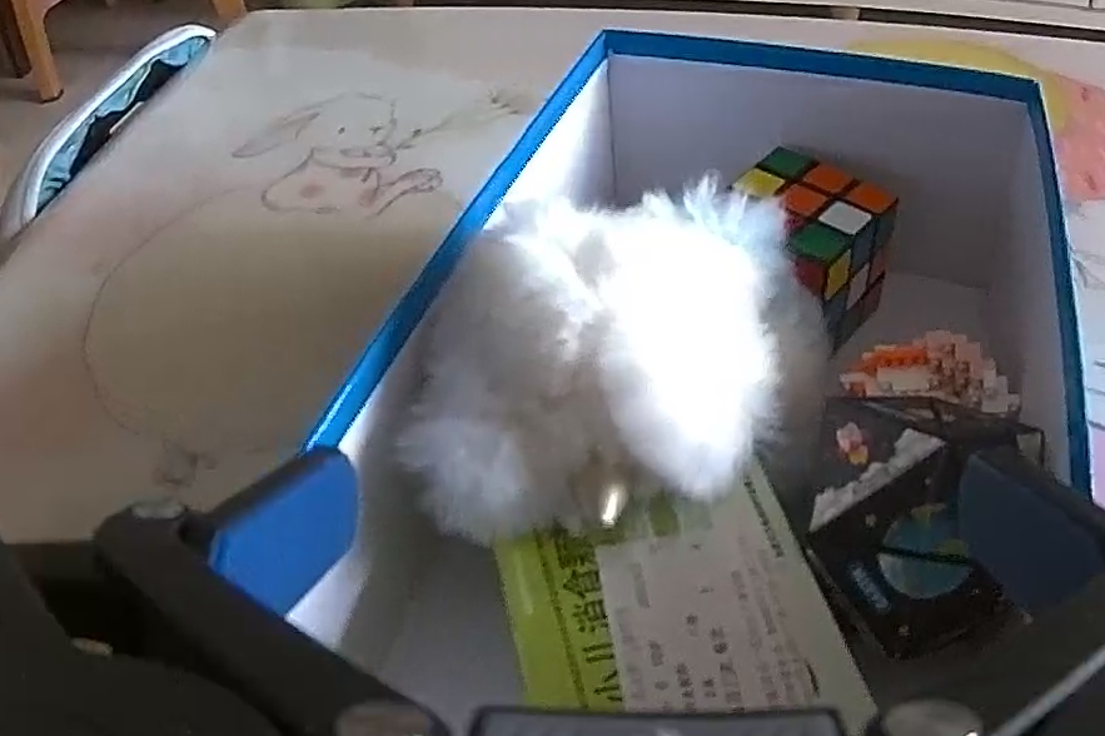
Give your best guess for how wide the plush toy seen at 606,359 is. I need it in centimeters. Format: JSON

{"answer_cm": 6.7}

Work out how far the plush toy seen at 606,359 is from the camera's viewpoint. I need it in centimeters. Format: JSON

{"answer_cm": 19.5}

